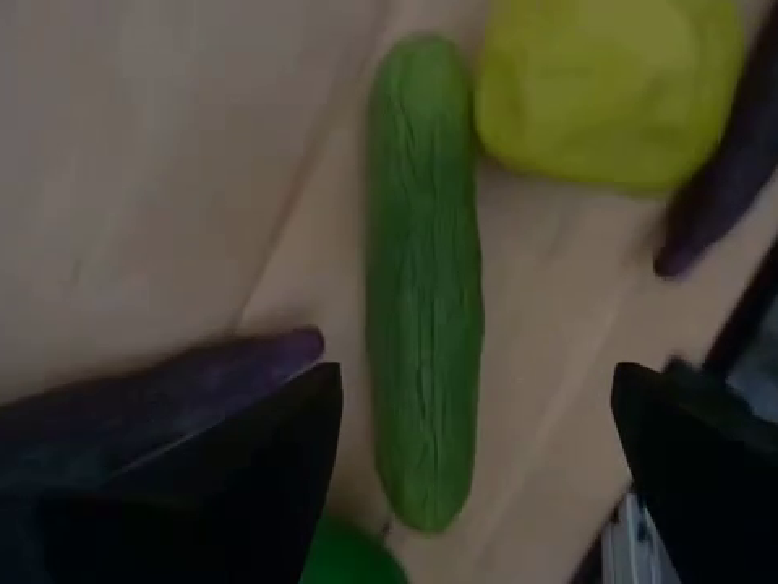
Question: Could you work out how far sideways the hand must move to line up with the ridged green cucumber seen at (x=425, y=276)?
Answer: Left by 0.5 inches

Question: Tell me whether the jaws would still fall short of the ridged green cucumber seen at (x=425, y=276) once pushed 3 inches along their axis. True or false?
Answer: False

